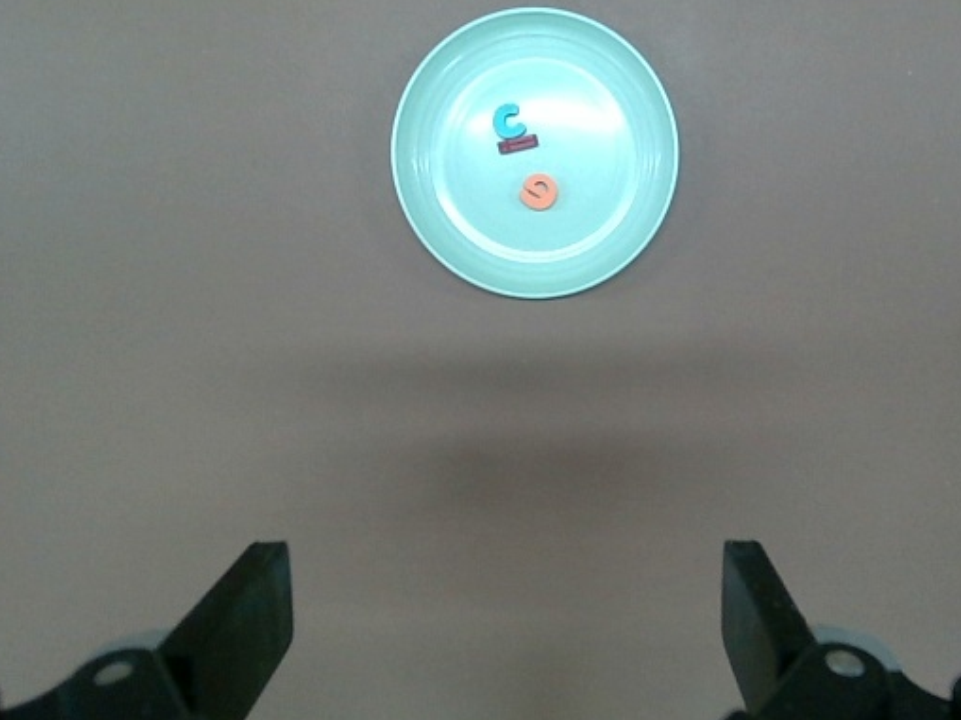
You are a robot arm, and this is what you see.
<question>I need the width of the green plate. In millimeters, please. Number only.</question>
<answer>198</answer>
